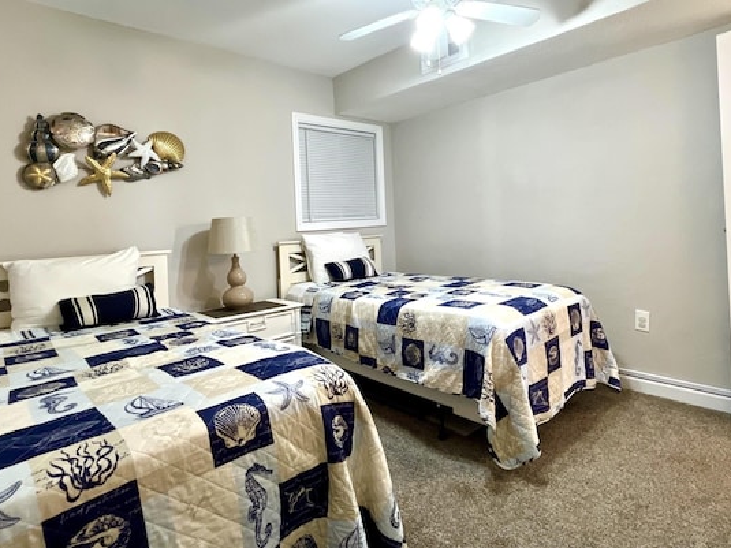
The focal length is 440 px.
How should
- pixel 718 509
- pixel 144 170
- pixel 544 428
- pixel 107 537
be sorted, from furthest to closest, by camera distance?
1. pixel 144 170
2. pixel 544 428
3. pixel 718 509
4. pixel 107 537

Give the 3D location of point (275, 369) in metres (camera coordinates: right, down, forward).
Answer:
(-0.28, 0.30, 1.39)

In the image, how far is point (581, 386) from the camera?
93.8 inches

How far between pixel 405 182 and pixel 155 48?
7.29 ft

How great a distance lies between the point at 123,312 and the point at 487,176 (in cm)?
266

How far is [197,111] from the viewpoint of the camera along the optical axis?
3062mm

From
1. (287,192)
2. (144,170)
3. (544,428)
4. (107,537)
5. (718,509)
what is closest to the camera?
(107,537)

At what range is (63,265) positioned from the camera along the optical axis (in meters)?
2.35

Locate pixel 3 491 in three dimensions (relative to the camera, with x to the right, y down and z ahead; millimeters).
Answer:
(-676, 407, 859)

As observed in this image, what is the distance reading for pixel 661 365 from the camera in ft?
8.71

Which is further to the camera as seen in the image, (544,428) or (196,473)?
(544,428)

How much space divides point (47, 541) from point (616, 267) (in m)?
3.02

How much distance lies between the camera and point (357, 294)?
111 inches

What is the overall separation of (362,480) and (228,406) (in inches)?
20.1

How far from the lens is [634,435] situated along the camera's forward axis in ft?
7.21

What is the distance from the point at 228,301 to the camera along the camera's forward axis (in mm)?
2982

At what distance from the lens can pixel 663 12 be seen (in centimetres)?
212

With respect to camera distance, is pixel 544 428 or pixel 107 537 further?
pixel 544 428

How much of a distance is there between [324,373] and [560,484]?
3.99 ft

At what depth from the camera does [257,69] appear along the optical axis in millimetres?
3332

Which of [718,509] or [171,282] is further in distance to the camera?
[171,282]

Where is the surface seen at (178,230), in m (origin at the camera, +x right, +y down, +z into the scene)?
(-1.25, -0.29, 3.01)

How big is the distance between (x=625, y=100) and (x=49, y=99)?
11.0 ft
